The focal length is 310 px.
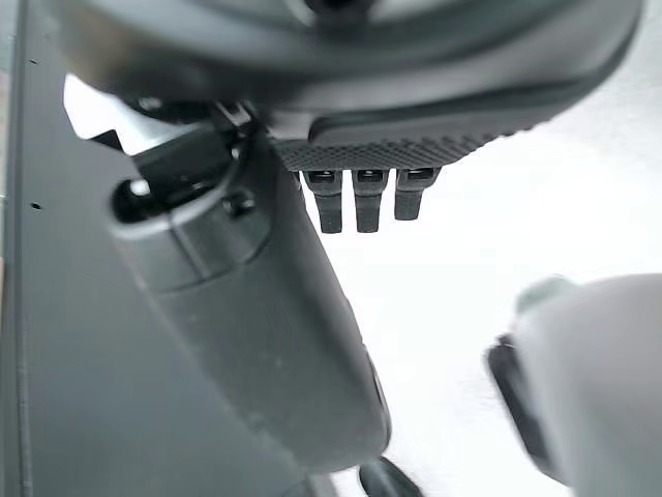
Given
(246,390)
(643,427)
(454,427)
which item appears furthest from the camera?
(454,427)

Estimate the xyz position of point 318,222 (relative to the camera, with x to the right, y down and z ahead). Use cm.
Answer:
(-0.7, -1.9, 16.8)

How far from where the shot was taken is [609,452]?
0.129m

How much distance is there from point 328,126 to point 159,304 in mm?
50

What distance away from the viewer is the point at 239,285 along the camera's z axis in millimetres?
64

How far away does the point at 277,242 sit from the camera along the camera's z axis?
6.7 centimetres

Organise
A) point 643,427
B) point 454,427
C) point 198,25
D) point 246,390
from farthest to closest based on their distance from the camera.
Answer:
1. point 454,427
2. point 643,427
3. point 246,390
4. point 198,25

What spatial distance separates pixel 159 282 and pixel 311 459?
0.068 meters

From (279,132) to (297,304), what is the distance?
3.8 cm

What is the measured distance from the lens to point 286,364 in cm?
7.6

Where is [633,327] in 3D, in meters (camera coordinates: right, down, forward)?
(0.143, 0.033, 0.146)

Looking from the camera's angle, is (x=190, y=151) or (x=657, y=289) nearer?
(x=190, y=151)

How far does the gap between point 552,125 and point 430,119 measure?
0.552 meters

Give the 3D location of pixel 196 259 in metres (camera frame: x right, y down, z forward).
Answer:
(-0.026, 0.000, 0.060)

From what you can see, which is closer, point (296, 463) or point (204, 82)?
point (204, 82)

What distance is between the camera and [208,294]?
6.3 centimetres

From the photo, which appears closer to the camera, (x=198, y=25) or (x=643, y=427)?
(x=198, y=25)

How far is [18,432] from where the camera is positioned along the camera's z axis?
0.292 meters

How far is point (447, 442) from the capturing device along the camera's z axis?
478mm

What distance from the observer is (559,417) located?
0.152 metres

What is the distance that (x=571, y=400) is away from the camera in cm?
14.9

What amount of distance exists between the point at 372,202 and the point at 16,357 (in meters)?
0.425
